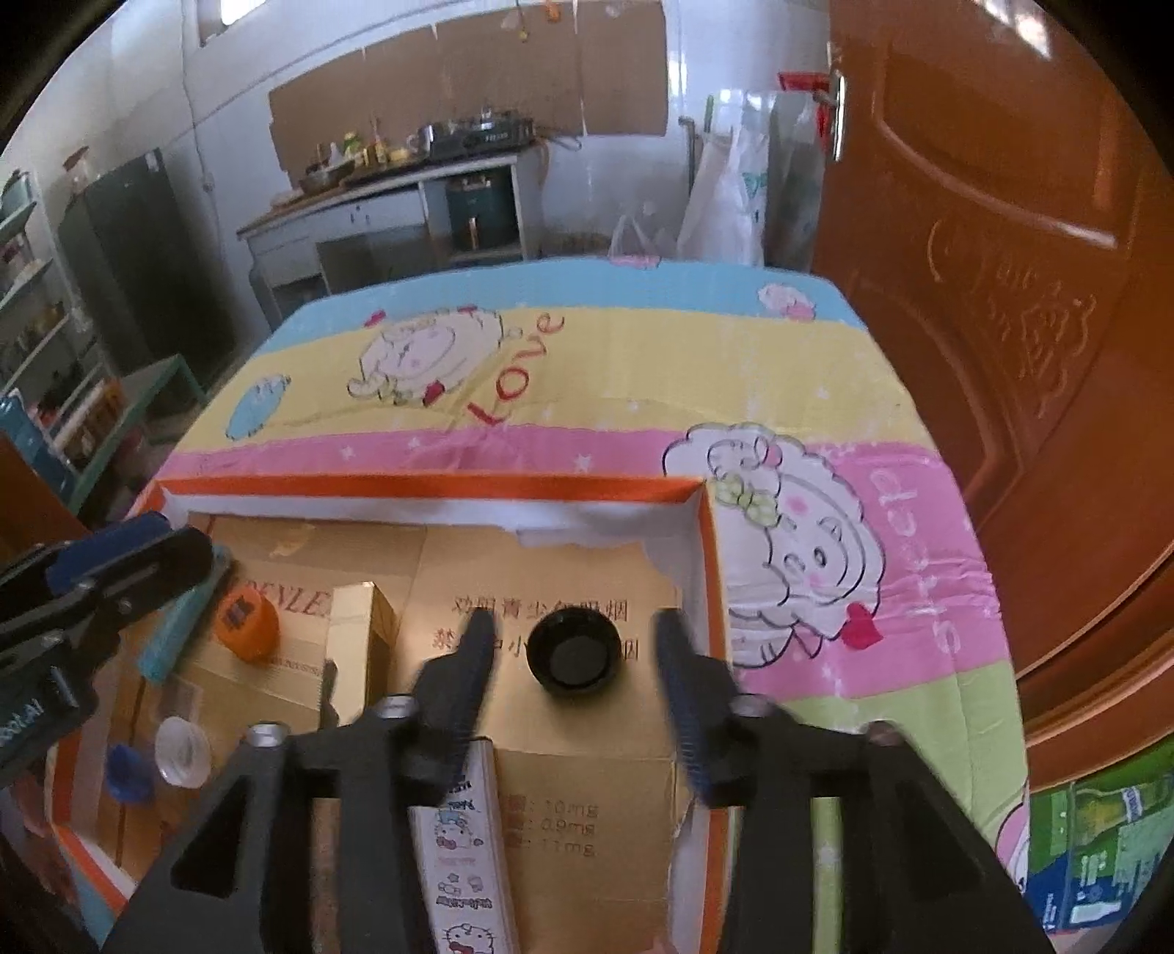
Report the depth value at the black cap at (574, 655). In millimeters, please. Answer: around 139 mm
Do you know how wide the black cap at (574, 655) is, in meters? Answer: around 0.030 m
